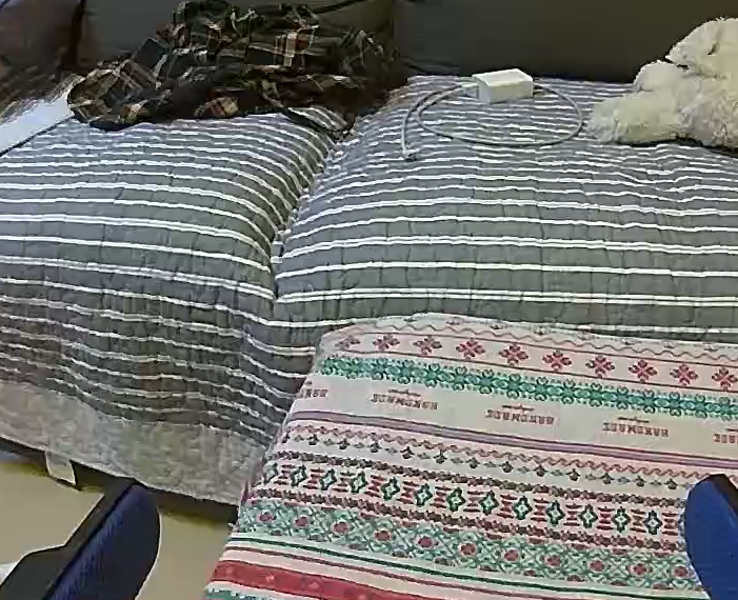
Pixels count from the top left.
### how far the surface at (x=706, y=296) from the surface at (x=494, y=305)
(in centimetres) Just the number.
15.4

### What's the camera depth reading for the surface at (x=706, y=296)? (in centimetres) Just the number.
41.4

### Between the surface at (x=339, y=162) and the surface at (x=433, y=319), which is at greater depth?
surface at (x=339, y=162)

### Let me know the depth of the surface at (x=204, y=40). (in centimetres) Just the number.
77.1

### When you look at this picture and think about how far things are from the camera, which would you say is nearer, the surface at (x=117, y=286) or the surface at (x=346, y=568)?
surface at (x=346, y=568)

